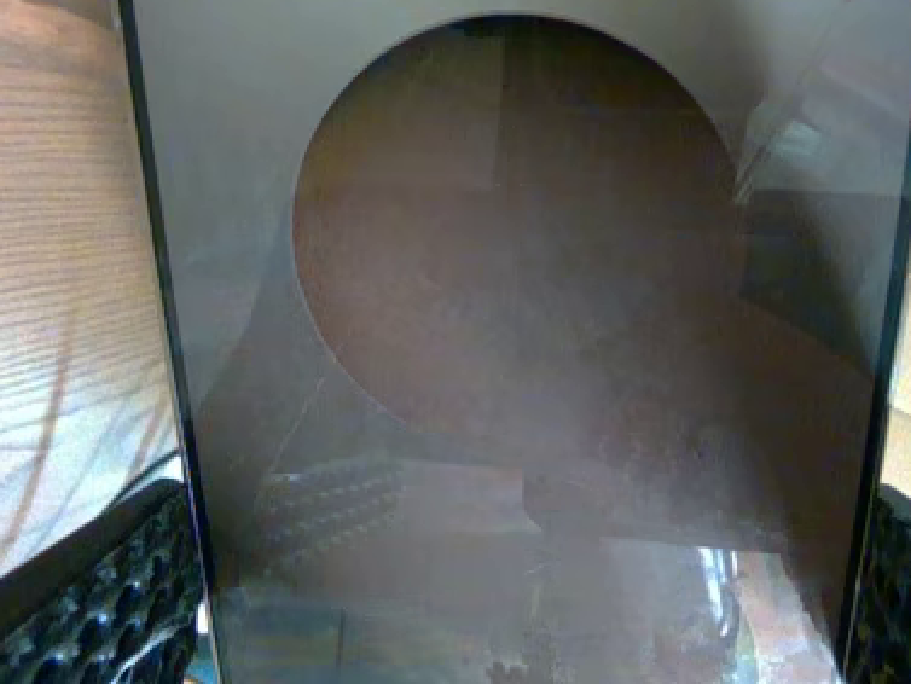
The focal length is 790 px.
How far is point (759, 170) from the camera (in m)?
0.080
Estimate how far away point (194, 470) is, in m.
0.091
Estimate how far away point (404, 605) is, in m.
0.096
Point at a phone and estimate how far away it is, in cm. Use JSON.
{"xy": [535, 42], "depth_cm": 7.7}
